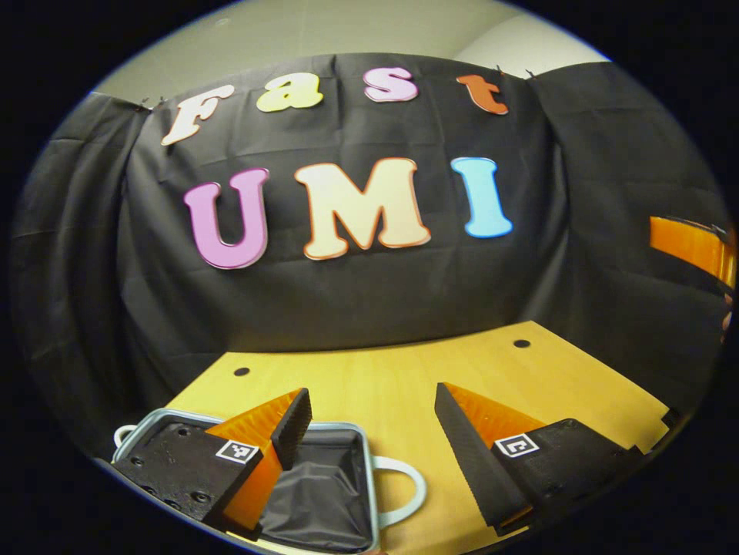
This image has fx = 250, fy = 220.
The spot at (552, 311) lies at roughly 28.1 inches from the camera.
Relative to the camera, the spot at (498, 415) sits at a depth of 3.7 inches.
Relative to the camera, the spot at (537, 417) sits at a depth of 12.3 inches.
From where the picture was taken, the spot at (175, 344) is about 26.0 inches away.
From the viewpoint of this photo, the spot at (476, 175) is 24.3 inches away.
